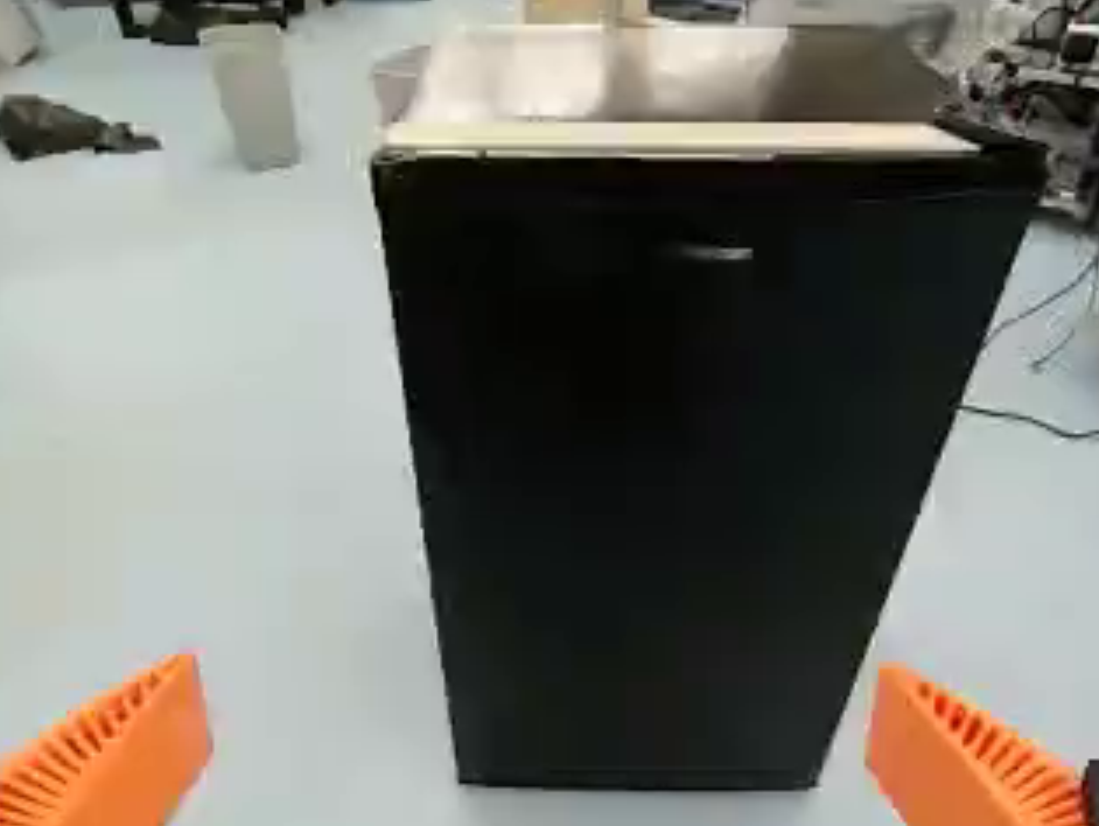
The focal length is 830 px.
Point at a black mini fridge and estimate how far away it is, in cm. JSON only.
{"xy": [698, 264], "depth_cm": 59.8}
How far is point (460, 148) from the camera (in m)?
0.588
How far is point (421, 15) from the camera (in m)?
4.568
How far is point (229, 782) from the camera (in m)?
1.053
